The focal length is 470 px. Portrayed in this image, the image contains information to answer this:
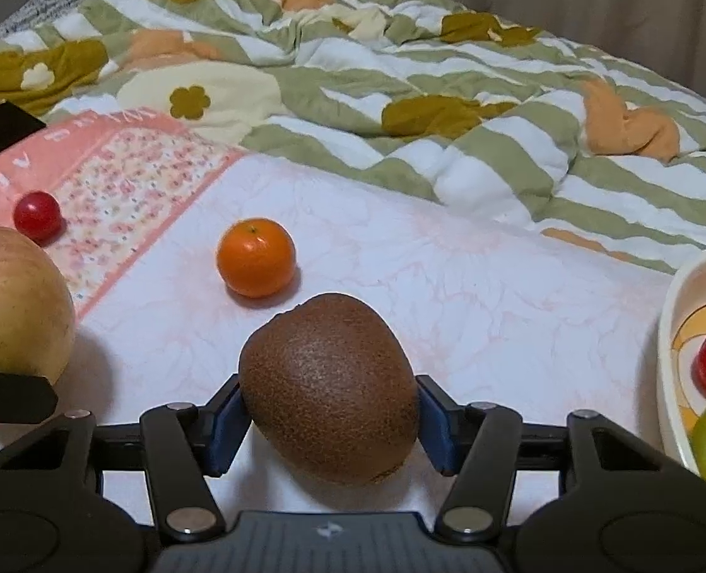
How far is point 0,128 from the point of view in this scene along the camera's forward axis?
22.44 inches

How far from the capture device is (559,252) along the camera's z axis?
0.248 m

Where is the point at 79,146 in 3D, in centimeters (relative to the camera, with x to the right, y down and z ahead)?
(-20.5, -10.5, 30.0)

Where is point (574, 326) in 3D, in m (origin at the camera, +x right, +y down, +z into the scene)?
(0.109, 0.020, 0.213)

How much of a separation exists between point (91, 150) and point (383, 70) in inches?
22.00

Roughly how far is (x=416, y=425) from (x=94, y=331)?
0.540 ft

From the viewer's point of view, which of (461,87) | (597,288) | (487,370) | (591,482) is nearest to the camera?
(591,482)

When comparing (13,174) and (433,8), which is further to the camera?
(433,8)

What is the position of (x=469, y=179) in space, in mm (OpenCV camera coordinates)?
(133, -121, 514)

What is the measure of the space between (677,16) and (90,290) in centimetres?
140.2

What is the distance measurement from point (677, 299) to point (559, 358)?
66 millimetres

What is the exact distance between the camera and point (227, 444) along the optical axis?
104 millimetres

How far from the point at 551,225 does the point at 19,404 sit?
54.3cm

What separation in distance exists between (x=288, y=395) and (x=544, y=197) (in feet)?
1.756

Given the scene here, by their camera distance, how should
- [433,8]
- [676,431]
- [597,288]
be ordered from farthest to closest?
1. [433,8]
2. [597,288]
3. [676,431]

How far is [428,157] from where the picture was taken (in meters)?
0.532

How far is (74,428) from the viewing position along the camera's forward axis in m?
0.077

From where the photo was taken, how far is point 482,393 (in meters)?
0.191

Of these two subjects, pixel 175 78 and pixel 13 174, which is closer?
pixel 13 174

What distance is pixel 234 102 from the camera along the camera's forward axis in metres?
0.666

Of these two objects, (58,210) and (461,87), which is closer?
(58,210)

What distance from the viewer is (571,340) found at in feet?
0.683

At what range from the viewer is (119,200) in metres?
0.266
